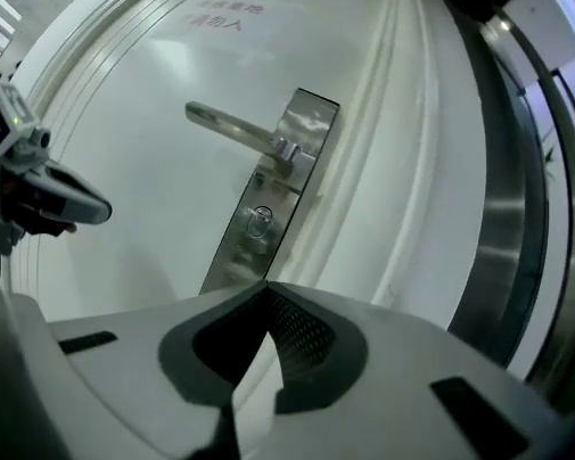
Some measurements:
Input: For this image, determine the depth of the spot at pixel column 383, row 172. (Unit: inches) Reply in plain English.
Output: The z-distance from the camera to the spot at pixel column 383, row 172 is 7.1 inches.
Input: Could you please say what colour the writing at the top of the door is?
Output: Red or pinkish
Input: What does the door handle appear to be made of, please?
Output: Shiny metal
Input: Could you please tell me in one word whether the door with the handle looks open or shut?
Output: Shut
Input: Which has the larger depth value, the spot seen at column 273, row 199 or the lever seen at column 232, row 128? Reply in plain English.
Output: In terms of distance to the camera, between the spot seen at column 273, row 199 and the lever seen at column 232, row 128 the larger belongs to the spot seen at column 273, row 199.
